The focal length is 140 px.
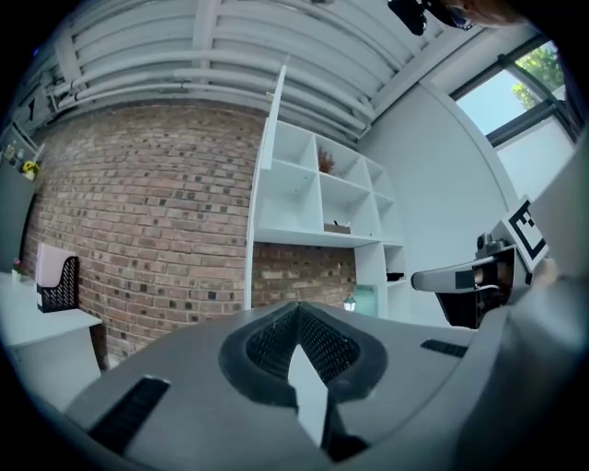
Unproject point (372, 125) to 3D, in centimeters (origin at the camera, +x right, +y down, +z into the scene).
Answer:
(90.0, -127.4, 128.8)

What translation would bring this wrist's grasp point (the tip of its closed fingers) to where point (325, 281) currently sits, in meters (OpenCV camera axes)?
(0.180, 0.263, 0.756)

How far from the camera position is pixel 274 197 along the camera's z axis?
0.79 metres

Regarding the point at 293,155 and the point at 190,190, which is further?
the point at 293,155

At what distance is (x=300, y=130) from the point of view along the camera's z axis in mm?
710

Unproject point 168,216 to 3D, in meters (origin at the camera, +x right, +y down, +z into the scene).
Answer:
(-0.684, -0.085, 0.589)

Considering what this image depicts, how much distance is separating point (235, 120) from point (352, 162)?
1.01 meters

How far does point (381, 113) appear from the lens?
1145mm

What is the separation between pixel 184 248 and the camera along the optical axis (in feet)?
1.95

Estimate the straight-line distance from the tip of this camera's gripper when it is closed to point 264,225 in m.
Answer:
0.40

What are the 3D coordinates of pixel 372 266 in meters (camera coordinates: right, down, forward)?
(0.449, 0.201, 0.754)

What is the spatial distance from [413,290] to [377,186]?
848 mm

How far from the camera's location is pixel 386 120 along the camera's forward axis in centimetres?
109.5

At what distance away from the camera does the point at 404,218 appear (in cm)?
94.3

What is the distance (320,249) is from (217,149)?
0.98 metres

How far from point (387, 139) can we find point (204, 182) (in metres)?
1.66

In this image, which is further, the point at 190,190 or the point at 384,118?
the point at 384,118

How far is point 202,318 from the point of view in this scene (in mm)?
546

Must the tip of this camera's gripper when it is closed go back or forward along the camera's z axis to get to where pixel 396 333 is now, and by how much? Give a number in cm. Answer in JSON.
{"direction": "back", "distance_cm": 6.1}

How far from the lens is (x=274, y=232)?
0.55 meters

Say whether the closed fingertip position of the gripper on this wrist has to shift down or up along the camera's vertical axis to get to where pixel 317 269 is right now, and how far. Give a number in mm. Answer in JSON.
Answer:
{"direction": "down", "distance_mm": 180}

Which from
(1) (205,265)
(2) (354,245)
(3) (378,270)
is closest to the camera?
(1) (205,265)

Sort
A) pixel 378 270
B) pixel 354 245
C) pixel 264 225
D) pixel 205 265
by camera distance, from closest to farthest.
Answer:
pixel 264 225 → pixel 205 265 → pixel 378 270 → pixel 354 245

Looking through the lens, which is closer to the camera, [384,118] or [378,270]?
[378,270]

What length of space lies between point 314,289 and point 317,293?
0.134ft

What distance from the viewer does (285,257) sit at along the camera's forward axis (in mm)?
799

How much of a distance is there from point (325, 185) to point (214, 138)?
84.8 centimetres
